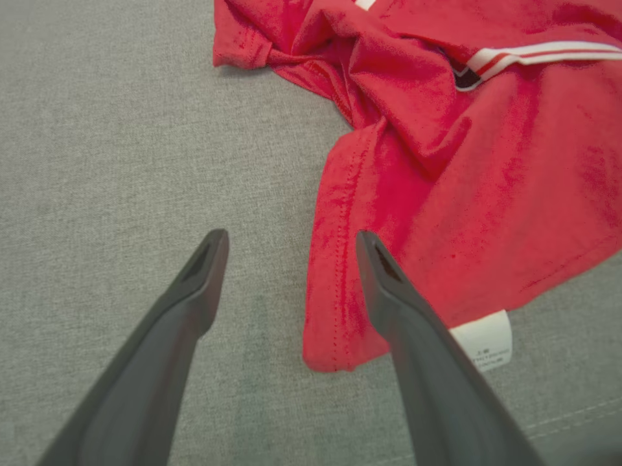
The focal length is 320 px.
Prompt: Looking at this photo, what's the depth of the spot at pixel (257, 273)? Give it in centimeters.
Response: 15.2 cm

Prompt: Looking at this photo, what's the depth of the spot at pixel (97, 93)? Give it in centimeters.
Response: 19.4 cm

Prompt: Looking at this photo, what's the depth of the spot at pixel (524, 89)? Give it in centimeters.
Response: 16.6 cm

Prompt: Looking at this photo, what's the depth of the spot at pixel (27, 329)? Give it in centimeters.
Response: 13.5 cm

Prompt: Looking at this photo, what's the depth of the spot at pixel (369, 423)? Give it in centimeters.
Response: 13.8 cm

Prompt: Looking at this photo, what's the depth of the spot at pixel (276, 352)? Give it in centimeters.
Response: 14.2 cm

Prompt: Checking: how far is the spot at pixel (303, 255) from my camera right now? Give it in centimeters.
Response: 15.6 cm

